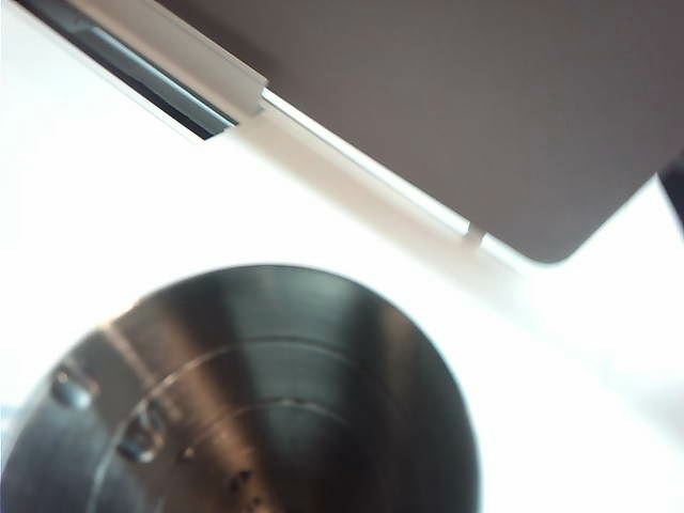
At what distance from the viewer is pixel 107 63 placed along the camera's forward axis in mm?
579

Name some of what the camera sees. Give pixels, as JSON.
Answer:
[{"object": "jigger", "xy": [267, 407]}]

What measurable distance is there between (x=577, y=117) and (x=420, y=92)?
0.161 m

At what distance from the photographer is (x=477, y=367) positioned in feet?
1.553

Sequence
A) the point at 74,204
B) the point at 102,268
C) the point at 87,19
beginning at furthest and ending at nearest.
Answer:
the point at 87,19, the point at 74,204, the point at 102,268

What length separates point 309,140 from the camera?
63.0 cm

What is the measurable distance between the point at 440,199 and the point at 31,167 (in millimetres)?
430

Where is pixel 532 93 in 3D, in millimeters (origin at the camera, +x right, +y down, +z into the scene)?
(182, -159, 482)

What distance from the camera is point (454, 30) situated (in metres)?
0.484

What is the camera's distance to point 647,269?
72.1 cm

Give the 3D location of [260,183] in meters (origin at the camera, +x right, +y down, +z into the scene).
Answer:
(-0.098, -0.080, 0.539)

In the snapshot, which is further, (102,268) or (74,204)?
(74,204)

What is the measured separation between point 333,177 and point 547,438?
362mm

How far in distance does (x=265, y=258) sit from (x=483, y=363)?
23.8 cm

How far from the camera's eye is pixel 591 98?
18.17 inches

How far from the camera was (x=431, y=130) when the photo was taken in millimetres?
551

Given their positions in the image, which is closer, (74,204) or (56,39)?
(74,204)

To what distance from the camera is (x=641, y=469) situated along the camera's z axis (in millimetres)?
457
